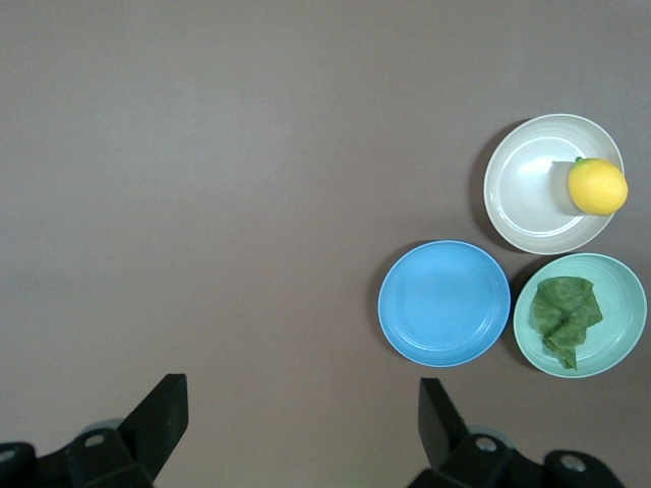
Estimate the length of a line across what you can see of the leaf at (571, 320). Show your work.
True span: about 9.3 cm
Endpoints: (539, 330), (601, 311)
Span in the image = sqrt((601 - 539)^2 + (330 - 311)^2) = 65 px
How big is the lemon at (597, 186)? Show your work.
True span: about 7.4 cm
Endpoints: (597, 159), (597, 215)
Span in the image = 215 - 159 = 56 px
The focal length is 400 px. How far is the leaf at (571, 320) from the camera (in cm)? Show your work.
Depth = focal length * true span / span in the image = 400 * 9.3 / 65 = 57.2 cm
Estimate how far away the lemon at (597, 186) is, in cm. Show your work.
Depth = focal length * true span / span in the image = 400 * 7.4 / 56 = 52.9 cm
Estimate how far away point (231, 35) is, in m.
0.55
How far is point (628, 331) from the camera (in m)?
0.59
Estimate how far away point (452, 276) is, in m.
0.60
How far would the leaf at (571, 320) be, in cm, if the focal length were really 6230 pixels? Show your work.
Depth = focal length * true span / span in the image = 6230 * 9.3 / 65 = 891.4 cm
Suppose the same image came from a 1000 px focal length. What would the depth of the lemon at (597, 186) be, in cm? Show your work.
Depth = focal length * true span / span in the image = 1000 * 7.4 / 56 = 132.1 cm
